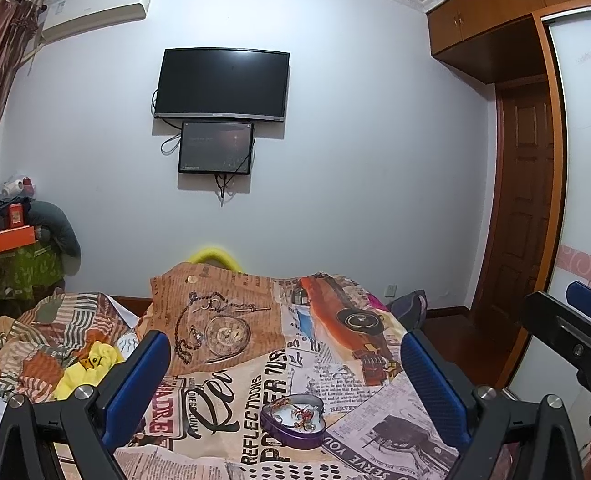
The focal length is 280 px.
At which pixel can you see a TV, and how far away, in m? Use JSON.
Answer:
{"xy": [221, 84], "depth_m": 1.342}

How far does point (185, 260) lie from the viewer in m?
1.570

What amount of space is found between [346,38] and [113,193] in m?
1.761

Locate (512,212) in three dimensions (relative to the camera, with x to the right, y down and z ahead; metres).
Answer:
(1.641, -0.230, 1.636)

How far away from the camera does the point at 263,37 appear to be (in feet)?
4.526

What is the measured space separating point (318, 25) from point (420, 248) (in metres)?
1.694

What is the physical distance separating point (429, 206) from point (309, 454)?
186.9 cm

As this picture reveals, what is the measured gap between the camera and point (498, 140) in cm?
172.5

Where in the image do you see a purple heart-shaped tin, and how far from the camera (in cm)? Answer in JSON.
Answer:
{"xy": [293, 421], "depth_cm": 35.6}

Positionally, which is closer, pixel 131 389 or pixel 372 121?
pixel 131 389

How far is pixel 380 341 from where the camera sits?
772 millimetres

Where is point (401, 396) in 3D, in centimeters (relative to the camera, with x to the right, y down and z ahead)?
(20.2, 29.0, 43.7)

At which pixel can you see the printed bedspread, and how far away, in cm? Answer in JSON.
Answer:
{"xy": [240, 475], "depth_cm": 25.5}

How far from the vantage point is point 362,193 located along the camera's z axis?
171.0cm

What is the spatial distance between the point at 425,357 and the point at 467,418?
32 mm

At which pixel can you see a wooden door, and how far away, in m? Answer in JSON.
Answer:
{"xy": [517, 216], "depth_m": 1.587}

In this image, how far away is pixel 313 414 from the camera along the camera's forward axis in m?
0.372

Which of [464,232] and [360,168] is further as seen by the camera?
[464,232]

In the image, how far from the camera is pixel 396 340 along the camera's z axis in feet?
2.555

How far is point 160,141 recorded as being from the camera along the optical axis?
1.398 m
